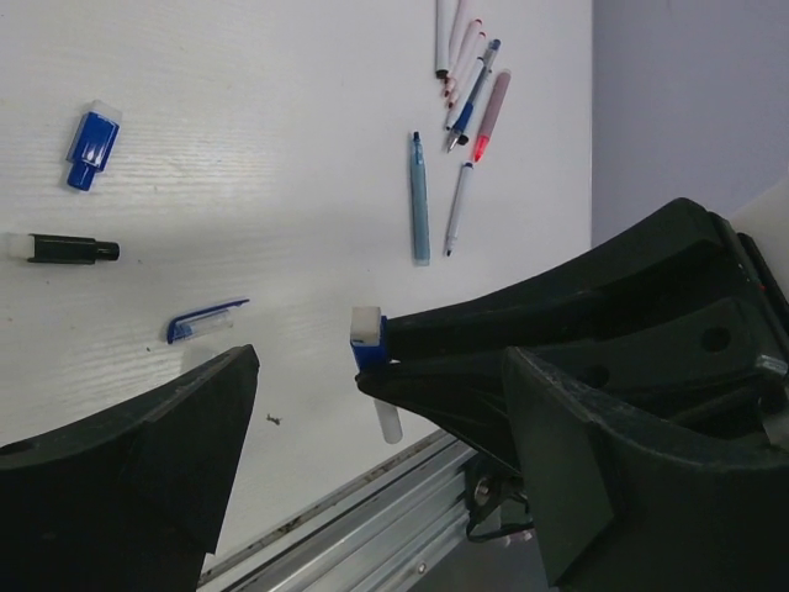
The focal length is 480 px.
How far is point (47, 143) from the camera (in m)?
0.205
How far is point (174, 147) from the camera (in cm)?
24.5
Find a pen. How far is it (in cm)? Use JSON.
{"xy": [417, 157], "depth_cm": 37.5}
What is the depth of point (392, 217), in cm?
37.0
